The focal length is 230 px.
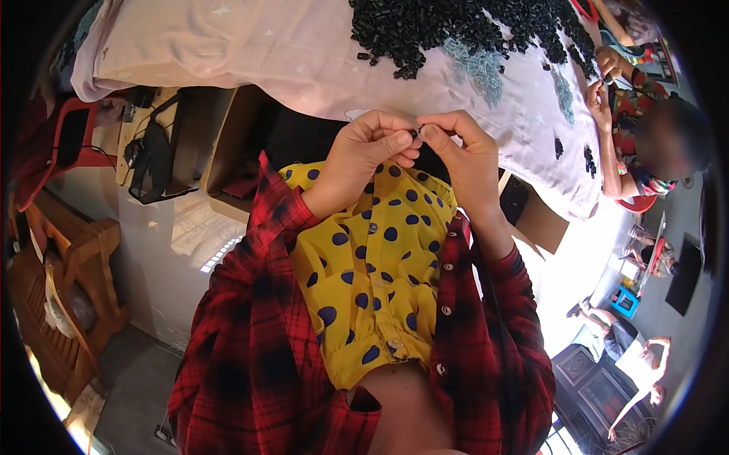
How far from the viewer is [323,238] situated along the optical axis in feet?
0.877

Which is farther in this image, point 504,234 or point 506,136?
point 506,136

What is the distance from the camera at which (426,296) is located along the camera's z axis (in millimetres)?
227

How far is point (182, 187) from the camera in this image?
724 mm

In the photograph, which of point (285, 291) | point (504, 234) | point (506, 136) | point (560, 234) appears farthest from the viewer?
point (560, 234)

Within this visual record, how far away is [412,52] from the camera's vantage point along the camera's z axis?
0.858ft

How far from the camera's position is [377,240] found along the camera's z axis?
29.7cm

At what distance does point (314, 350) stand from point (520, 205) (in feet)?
3.853

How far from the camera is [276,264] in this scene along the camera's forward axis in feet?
0.693

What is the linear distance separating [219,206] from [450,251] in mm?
642

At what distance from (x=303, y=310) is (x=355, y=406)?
86 millimetres

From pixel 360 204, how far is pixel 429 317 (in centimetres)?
18.3

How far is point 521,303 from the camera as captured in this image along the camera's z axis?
0.281 metres

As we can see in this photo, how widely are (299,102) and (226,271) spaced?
0.284m

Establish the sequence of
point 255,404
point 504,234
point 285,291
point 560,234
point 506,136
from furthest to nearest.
1. point 560,234
2. point 506,136
3. point 504,234
4. point 285,291
5. point 255,404

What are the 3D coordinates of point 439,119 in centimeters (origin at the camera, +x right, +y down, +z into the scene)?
(8.3, -11.4, 22.2)

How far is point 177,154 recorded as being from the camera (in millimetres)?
680

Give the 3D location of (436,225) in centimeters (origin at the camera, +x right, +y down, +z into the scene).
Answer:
(11.7, -0.1, 35.2)

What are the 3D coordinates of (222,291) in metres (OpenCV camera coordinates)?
(-0.172, 0.081, 0.243)

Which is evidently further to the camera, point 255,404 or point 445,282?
point 445,282

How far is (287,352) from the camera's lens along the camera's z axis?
14.4 centimetres

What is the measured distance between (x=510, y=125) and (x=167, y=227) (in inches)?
76.31
